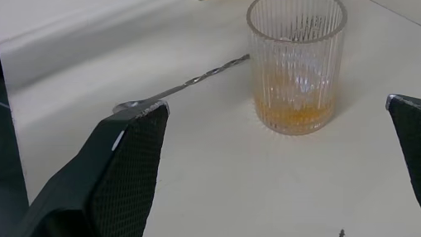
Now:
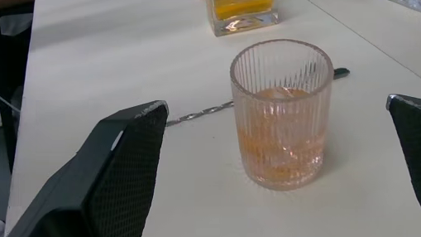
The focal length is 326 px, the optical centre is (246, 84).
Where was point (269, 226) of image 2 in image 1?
[294, 168]
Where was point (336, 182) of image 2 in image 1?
[347, 120]
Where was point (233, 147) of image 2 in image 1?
[243, 103]
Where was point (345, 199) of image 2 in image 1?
[358, 133]
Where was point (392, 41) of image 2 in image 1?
out of view
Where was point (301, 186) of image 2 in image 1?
[316, 128]
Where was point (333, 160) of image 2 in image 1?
[340, 101]
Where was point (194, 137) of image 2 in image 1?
[203, 99]
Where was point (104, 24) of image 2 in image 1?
[76, 1]
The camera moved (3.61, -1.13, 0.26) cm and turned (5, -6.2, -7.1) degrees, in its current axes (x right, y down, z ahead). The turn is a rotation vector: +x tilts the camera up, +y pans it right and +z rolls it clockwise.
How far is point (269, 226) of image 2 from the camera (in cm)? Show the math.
In image 1: (294, 168)
Lens distortion: small
Corrected for the turn = (294, 168) rotated by (-5, 6.2, 7.1) degrees = (319, 209)
Parallax in x = 319 - 269 = 50 px
Pixels from centre = 319 - 246 = 73 px
Depth = (focal length × move right - pixels from centre × move ahead) / parallax = (326 × 3.61 - 73 × 0.26) / 50 = (1176.86 - 18.98) / 50 = 1157.88 / 50 = 23.2 cm
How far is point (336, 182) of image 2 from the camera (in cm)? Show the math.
In image 1: (347, 120)
Lens distortion: small
Corrected for the turn = (347, 120) rotated by (-5, 6.2, 7.1) degrees = (382, 166)
Parallax in x = 382 - 336 = 46 px
Pixels from centre = 382 - 246 = 136 px
Depth = (focal length × move right - pixels from centre × move ahead) / parallax = (326 × 3.61 - 136 × 0.26) / 46 = (1176.86 - 35.36) / 46 = 1141.5 / 46 = 24.8 cm
